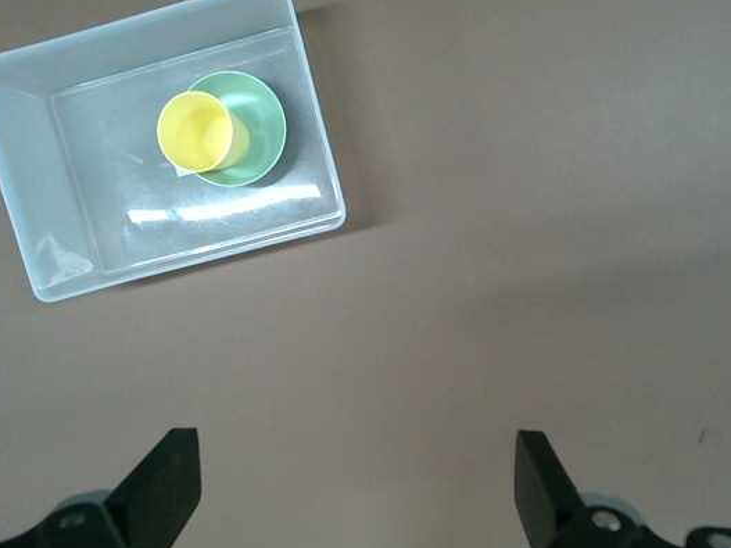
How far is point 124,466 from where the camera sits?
0.66 meters

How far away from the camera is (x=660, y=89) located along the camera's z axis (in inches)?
22.48

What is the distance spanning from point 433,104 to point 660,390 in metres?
0.42

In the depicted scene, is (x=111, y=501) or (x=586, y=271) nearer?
(x=111, y=501)

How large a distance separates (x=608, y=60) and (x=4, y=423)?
82.0 centimetres

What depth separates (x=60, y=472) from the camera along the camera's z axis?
67.1 cm

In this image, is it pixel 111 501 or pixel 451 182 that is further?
pixel 451 182

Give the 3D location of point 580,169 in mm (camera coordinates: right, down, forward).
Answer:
(241, -117, 587)

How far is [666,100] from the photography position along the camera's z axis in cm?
57.2

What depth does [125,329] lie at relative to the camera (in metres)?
0.64

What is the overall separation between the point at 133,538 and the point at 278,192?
1.703 feet

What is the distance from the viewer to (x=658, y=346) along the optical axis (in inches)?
23.78

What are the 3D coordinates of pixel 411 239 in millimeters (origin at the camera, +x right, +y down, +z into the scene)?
(52, -40, 609)

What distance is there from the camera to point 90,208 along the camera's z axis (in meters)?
0.63

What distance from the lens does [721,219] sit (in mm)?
583

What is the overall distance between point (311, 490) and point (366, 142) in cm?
41.6

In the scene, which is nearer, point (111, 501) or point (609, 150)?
point (111, 501)
